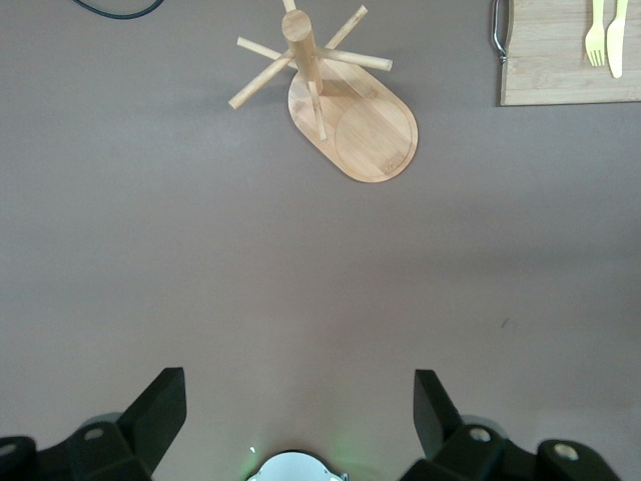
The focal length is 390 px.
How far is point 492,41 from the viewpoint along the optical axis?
1.886ft

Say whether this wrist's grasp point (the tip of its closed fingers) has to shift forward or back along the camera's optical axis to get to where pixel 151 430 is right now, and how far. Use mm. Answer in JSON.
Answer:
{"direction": "back", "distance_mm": 42}

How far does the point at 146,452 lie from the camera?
0.393ft

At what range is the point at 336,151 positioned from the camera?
607 millimetres

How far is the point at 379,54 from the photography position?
0.586 metres

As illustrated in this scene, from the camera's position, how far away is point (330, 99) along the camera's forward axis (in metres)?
0.591

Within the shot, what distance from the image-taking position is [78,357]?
2.312ft

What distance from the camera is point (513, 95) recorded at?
1.887 ft

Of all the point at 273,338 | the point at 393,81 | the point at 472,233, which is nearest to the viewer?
the point at 393,81

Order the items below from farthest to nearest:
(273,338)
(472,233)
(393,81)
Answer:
1. (273,338)
2. (472,233)
3. (393,81)

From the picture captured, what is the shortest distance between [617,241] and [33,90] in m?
0.972

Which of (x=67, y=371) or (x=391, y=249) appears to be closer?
(x=391, y=249)

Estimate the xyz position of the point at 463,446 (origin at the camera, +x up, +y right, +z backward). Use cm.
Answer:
(-5.2, 3.6, -10.0)

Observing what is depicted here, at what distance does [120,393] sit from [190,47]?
0.618 metres

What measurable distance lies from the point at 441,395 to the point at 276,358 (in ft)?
1.967

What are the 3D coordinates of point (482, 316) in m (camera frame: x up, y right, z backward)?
(-0.123, 0.274, -0.667)

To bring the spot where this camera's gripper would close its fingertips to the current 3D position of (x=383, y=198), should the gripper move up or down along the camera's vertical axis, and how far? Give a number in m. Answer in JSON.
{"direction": "up", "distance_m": 0.137}

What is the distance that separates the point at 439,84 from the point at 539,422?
2.043ft

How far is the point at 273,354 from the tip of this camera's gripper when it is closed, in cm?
55.1

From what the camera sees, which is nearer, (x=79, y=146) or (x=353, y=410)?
(x=79, y=146)

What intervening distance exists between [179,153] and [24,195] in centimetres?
27.7

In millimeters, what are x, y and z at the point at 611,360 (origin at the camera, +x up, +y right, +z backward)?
(-203, 507, -678)

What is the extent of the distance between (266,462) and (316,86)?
2.187 feet

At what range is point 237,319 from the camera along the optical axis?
2.233 feet

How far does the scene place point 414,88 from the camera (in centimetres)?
59.3

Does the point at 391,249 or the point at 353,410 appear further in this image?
the point at 353,410

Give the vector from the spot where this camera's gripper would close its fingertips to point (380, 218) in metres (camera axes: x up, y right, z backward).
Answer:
(0.105, 0.103, -0.472)
